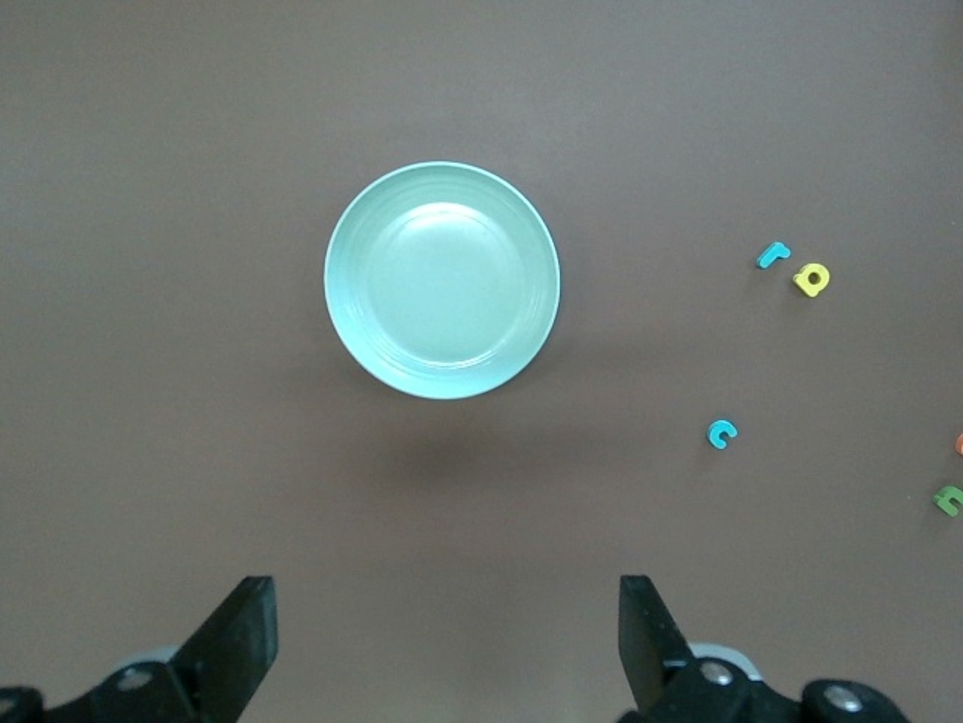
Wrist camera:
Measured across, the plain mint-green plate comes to 20 centimeters.
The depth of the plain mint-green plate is 50 centimeters.
